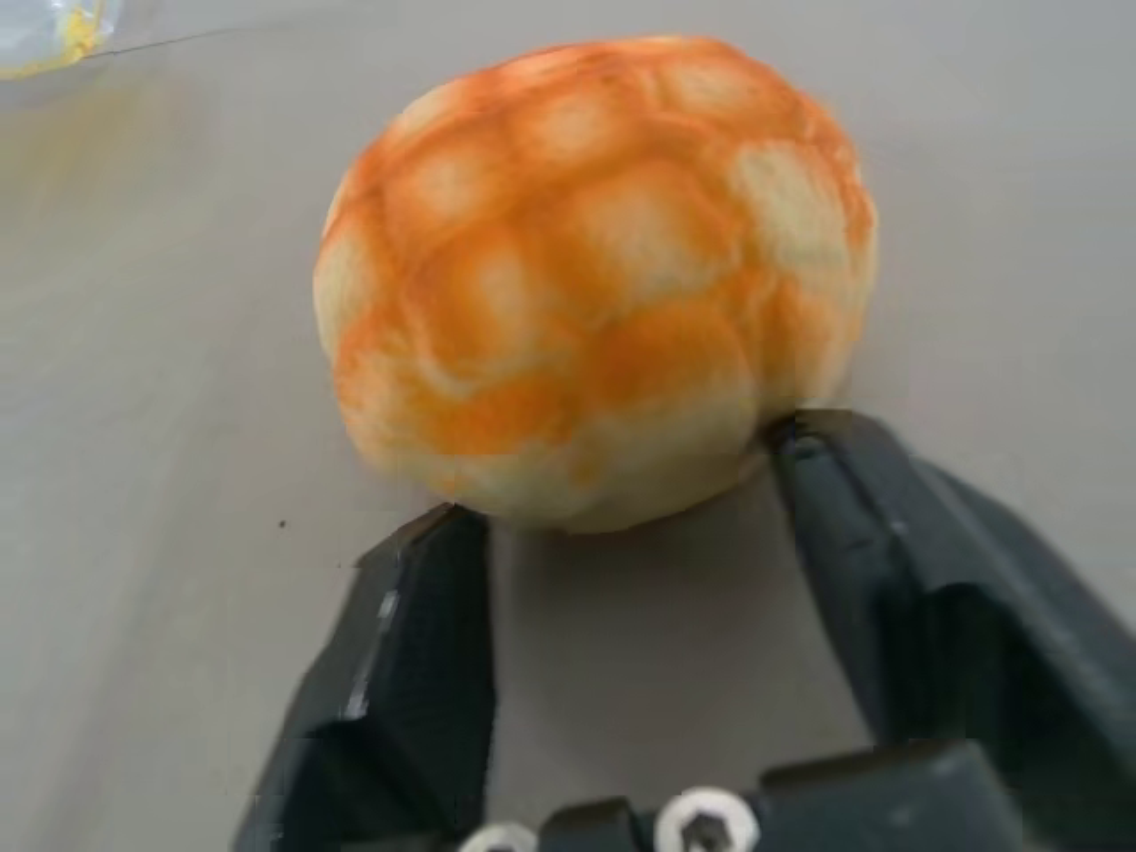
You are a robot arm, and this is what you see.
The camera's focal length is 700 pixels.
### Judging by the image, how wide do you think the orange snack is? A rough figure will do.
7 cm

